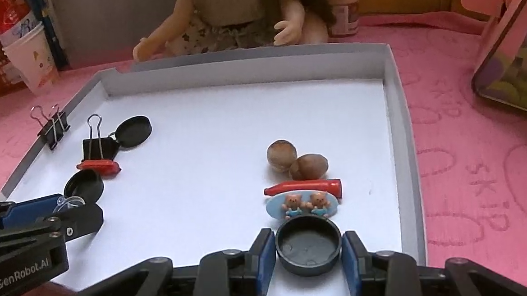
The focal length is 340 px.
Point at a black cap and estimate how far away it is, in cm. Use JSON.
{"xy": [308, 247], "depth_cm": 15.8}
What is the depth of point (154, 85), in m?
0.31
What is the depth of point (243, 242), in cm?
18.3
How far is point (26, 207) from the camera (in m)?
0.17
